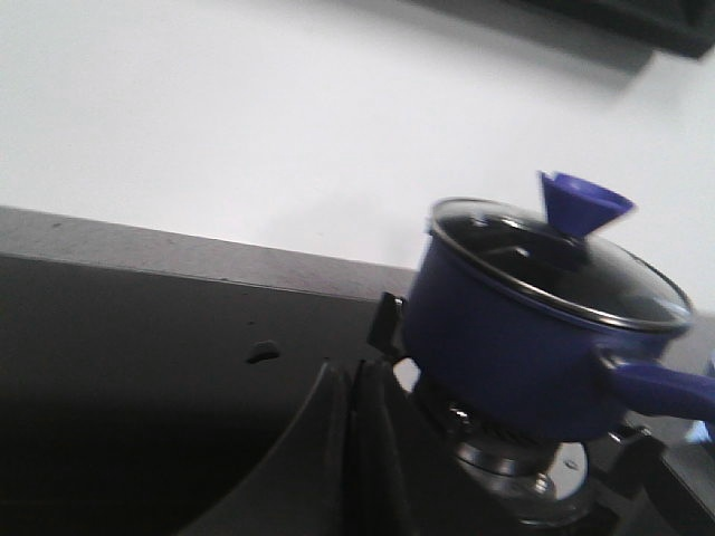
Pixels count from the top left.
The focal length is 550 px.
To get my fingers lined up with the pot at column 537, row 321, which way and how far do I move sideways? Right by 9 centimeters
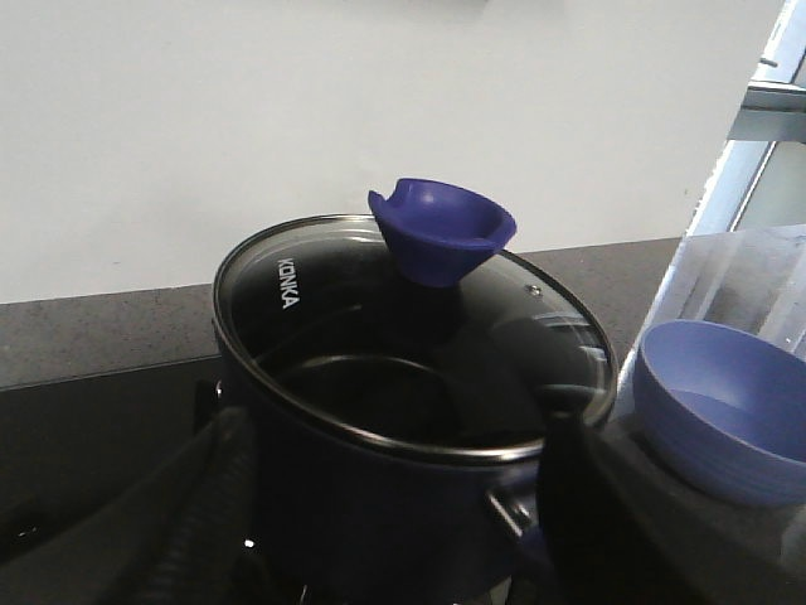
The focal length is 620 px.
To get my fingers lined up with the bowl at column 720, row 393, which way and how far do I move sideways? Right by 24 centimeters
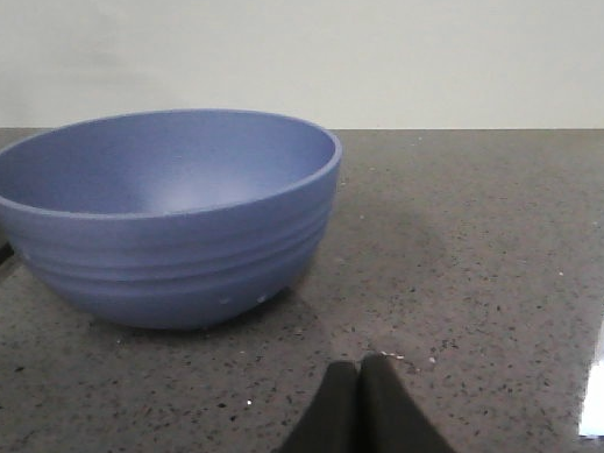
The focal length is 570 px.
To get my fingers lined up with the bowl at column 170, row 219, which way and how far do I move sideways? Left by 6 centimeters
